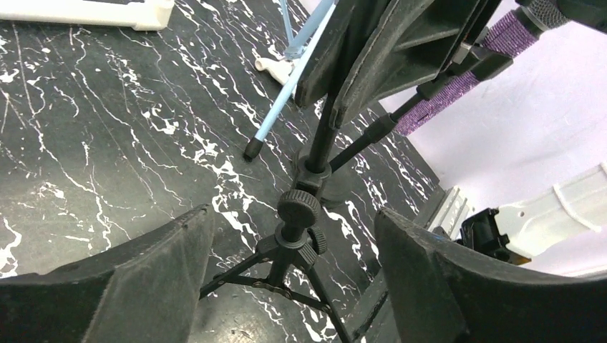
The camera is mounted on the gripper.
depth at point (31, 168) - 26.9 cm
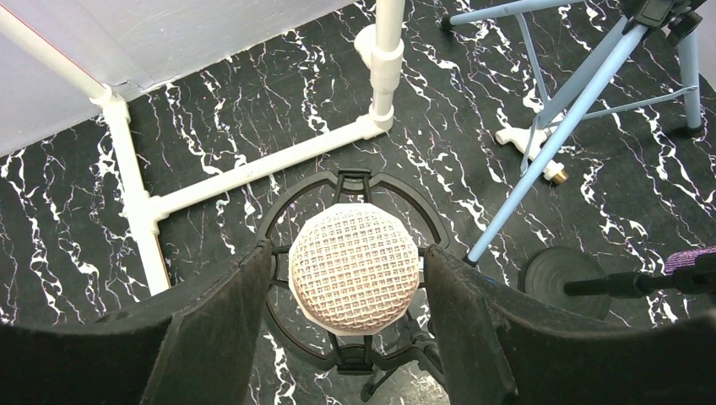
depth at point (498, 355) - 7.5 cm
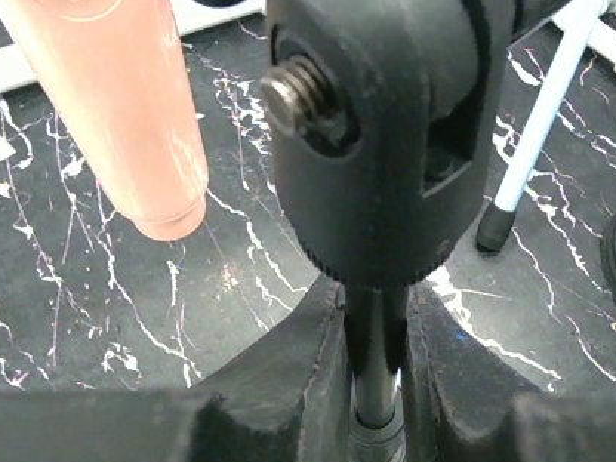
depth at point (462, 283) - 37.1 cm
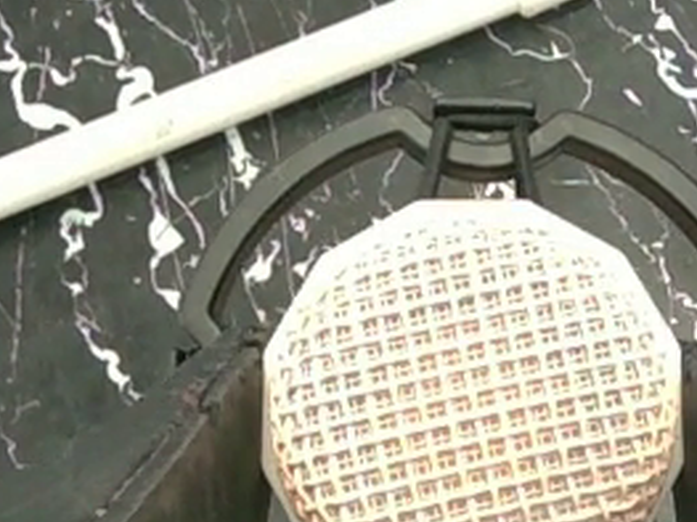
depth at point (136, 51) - 56.1 cm
